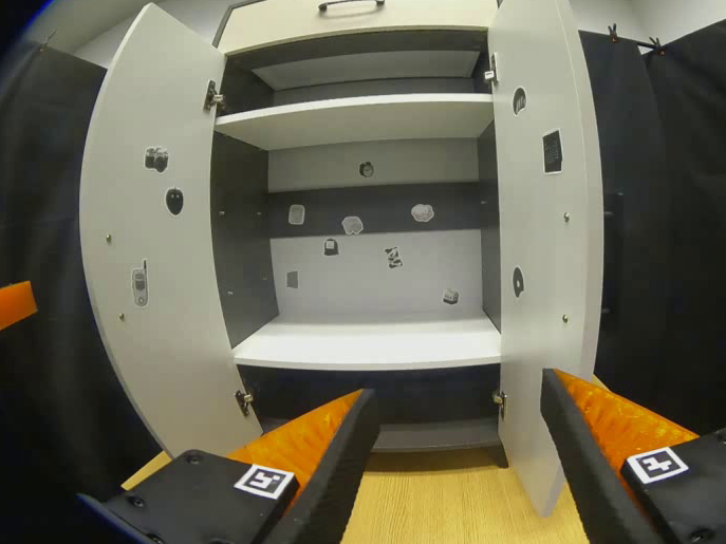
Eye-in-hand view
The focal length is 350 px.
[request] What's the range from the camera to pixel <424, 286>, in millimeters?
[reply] 789
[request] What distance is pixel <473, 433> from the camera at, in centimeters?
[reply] 60.3
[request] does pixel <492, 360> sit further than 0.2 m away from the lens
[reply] yes
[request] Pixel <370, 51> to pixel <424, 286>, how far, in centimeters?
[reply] 59.4
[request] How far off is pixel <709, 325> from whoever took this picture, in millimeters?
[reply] 632
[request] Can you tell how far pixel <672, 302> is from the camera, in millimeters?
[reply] 791
